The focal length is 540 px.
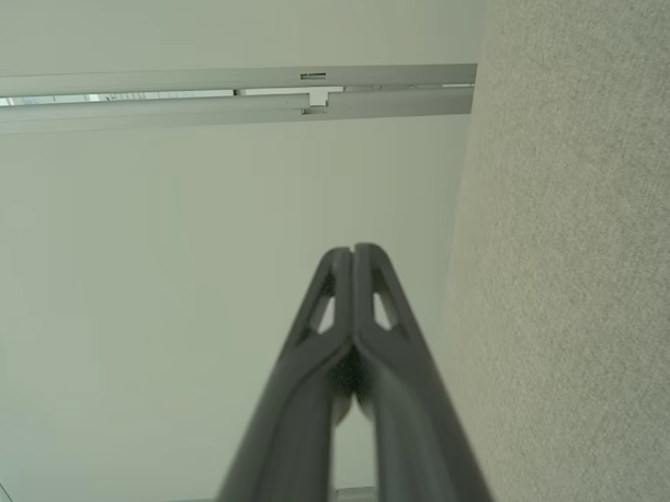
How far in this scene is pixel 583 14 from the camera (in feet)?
0.763

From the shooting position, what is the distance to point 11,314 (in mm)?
895

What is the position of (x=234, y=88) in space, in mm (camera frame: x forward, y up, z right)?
(718, 219, -135)

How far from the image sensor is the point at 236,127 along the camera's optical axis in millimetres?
748

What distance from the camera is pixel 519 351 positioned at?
1.075 feet

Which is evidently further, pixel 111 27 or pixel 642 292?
pixel 111 27

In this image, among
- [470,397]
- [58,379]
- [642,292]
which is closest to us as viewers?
[642,292]

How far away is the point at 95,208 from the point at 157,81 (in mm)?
222

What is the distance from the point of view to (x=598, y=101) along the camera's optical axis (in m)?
0.226

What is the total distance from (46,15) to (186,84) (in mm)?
185

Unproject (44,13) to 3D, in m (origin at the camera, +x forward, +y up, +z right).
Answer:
(0.649, 0.294, -0.359)

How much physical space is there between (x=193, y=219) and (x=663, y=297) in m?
0.716

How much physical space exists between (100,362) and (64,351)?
2.50 inches

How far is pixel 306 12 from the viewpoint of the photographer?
2.203ft

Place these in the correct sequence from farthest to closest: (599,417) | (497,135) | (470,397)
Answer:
1. (470,397)
2. (497,135)
3. (599,417)

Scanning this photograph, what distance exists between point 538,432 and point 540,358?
4.3 cm

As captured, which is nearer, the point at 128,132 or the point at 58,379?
the point at 128,132

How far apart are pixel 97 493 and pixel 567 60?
51.80 inches

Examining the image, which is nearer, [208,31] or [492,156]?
[492,156]

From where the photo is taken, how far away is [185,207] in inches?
32.01

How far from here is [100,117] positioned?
71.6 centimetres

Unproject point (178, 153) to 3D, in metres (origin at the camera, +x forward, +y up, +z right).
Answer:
(0.764, 0.138, -0.222)

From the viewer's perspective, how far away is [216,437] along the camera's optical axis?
1135mm
